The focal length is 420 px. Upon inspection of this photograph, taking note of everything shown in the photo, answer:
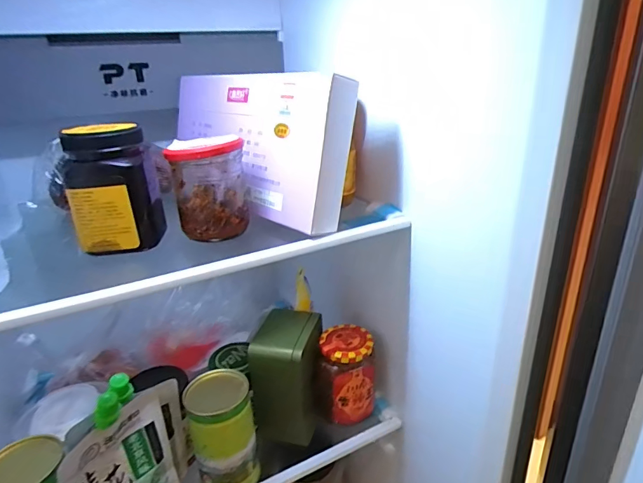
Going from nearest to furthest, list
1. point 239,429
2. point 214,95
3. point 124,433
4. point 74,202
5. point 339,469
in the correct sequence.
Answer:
point 74,202, point 124,433, point 239,429, point 214,95, point 339,469

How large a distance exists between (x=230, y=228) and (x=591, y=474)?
352 millimetres

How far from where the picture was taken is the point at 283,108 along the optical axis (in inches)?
15.33

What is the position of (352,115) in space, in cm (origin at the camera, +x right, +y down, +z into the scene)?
(2.8, -11.3, 37.7)

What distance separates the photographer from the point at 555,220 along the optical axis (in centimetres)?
30.5

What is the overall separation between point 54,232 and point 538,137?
50.4 cm

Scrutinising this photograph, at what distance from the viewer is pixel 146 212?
377 mm

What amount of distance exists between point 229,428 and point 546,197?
347 millimetres

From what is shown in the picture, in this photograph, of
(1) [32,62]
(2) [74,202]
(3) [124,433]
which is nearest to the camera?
(2) [74,202]

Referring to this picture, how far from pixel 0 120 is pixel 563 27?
0.49m

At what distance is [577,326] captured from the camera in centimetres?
29.5

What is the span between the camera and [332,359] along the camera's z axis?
0.49m

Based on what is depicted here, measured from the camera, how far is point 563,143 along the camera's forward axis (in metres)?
0.28

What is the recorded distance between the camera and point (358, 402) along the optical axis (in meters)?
0.51

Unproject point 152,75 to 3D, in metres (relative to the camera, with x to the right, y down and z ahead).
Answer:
(-0.216, -0.211, 0.538)

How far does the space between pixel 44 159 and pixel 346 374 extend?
0.40 metres

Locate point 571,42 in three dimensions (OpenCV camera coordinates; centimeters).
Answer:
(15.3, -12.2, 25.9)

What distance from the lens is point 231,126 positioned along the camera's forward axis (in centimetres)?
45.3

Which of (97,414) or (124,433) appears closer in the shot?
(97,414)

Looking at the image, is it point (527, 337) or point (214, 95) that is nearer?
point (527, 337)

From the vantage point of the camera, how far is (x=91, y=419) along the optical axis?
349 mm

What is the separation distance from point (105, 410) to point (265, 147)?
27.2 centimetres

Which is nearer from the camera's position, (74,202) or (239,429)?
(74,202)
